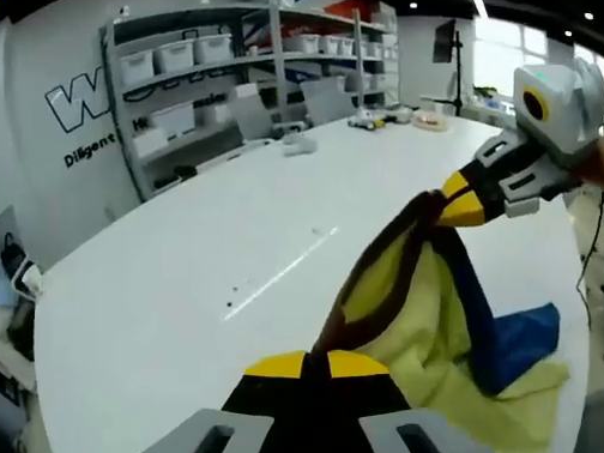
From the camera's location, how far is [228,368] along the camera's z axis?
0.290 meters

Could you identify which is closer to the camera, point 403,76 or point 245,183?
point 245,183

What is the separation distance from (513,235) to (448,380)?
41.4 centimetres

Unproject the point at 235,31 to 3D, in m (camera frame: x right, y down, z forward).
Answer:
(-0.789, -2.195, 2.188)

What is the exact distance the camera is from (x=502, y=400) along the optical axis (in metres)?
0.168

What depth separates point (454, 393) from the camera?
0.632ft

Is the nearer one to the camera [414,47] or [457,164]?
[457,164]

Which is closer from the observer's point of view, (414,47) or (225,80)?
(225,80)

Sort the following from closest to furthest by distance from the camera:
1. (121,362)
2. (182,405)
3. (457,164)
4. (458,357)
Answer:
(458,357) < (182,405) < (121,362) < (457,164)

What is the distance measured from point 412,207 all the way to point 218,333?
0.312m

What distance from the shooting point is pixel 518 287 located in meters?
0.317

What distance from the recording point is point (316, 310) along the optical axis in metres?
0.357

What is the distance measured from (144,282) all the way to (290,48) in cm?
289.5

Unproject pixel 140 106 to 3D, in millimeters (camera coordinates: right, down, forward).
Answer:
(-1511, -1118, 1826)

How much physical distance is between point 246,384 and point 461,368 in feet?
0.868

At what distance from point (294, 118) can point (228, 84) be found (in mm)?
867

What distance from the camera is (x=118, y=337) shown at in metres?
0.329

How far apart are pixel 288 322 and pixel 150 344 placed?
0.230m

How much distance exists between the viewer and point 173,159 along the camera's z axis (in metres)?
2.151

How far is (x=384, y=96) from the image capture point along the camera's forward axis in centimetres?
404.2

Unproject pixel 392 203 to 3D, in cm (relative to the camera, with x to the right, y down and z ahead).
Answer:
(21.4, -5.7, 57.8)

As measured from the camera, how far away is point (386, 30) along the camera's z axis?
330.0 cm

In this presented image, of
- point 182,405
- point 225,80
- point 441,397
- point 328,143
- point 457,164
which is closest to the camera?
point 441,397
